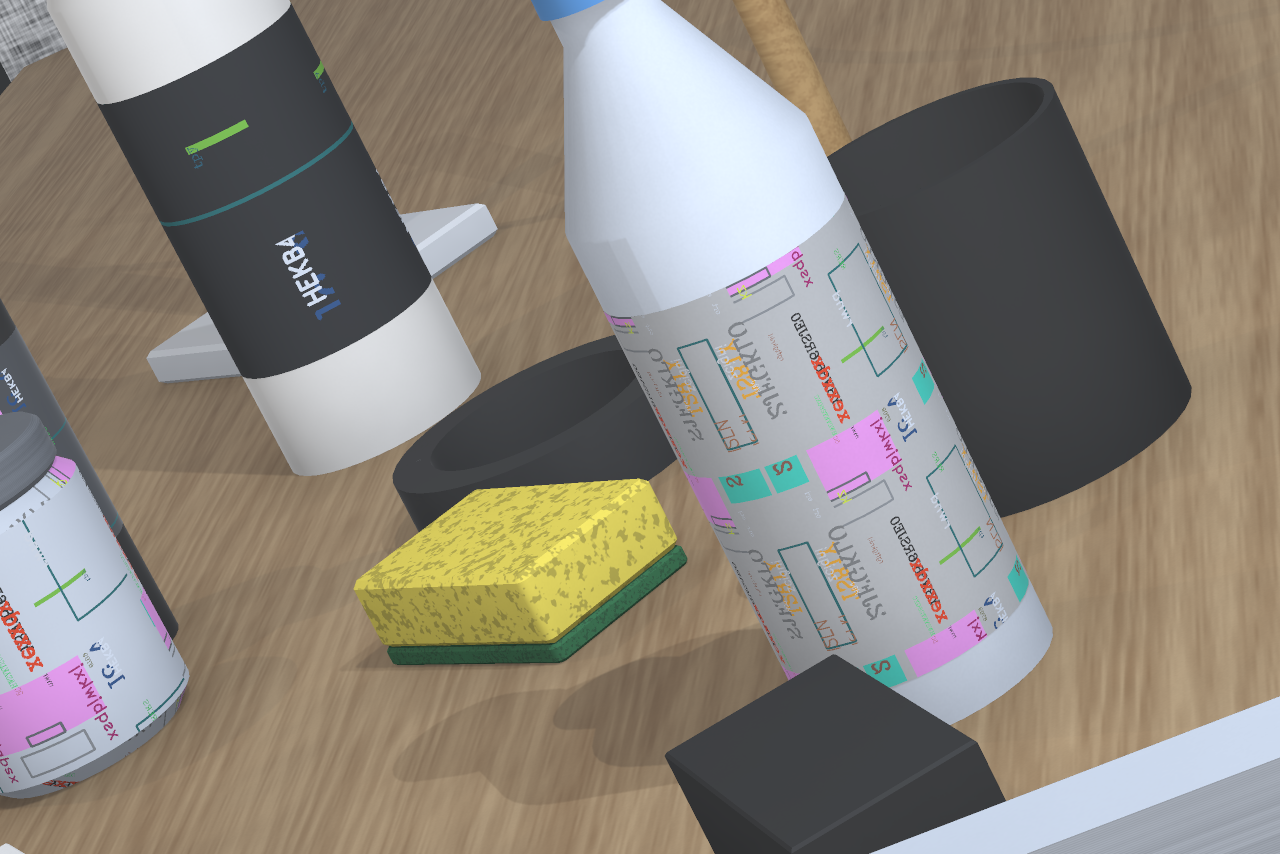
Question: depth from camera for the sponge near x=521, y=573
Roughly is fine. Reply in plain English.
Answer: That's 1.2 meters.

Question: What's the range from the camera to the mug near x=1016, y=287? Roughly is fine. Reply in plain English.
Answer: I'd estimate 1.2 meters.

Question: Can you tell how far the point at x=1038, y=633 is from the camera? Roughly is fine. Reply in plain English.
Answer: The depth is 1.1 meters.

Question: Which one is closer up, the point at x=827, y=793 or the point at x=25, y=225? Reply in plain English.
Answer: The point at x=827, y=793 is in front.

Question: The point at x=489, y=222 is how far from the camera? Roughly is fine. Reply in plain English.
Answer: 1.7 meters, roughly.

